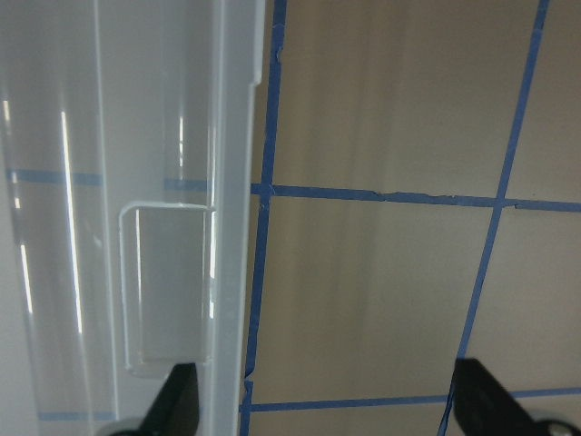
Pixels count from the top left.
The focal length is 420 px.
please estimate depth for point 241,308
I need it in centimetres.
approximately 19.9 cm

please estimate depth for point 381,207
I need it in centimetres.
approximately 40.8 cm

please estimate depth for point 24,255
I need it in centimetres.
approximately 36.2 cm

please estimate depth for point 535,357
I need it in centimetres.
approximately 50.4 cm

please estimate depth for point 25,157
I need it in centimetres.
approximately 33.8 cm

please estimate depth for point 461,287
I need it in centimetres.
approximately 45.4 cm

